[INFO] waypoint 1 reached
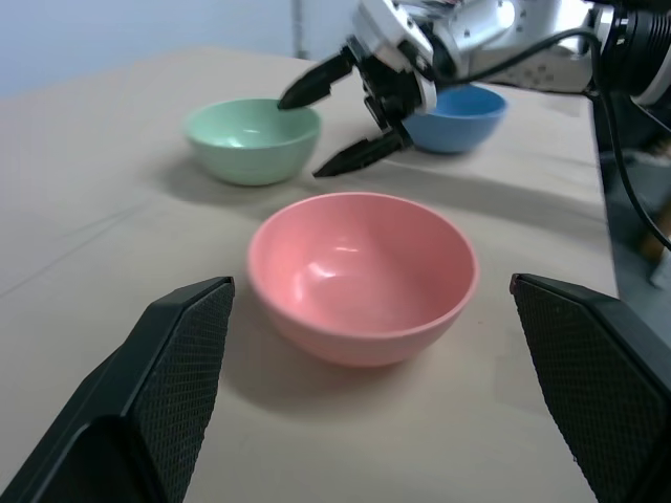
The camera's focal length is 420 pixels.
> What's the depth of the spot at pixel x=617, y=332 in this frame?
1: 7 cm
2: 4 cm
1
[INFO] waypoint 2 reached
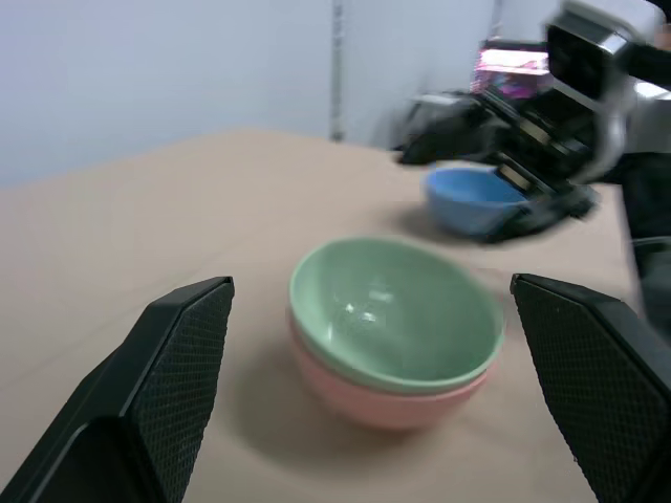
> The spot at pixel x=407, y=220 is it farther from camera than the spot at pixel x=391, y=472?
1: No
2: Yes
2
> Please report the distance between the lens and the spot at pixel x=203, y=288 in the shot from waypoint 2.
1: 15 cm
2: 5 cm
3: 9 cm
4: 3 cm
3
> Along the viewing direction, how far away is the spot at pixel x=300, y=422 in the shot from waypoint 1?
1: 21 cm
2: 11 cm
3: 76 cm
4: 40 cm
1
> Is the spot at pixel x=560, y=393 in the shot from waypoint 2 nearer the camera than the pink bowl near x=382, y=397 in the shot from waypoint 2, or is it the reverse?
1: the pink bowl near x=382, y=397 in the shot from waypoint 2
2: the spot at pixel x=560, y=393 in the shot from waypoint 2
2
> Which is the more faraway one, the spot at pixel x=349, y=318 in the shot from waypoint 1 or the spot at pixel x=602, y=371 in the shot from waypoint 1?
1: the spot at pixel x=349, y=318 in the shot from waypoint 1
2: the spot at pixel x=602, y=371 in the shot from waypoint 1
1
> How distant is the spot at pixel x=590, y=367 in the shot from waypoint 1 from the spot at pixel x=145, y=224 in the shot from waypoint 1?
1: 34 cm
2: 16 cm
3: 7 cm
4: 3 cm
1
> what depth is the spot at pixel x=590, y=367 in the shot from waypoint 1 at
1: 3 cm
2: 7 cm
2
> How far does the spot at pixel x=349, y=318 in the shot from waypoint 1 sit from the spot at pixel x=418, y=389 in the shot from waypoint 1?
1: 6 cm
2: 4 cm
1
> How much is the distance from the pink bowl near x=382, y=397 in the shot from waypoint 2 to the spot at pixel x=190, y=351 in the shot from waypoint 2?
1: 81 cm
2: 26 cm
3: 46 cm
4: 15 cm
4
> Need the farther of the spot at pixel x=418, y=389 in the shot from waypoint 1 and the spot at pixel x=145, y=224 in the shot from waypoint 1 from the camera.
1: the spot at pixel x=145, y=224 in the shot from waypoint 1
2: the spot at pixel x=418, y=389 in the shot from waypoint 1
1
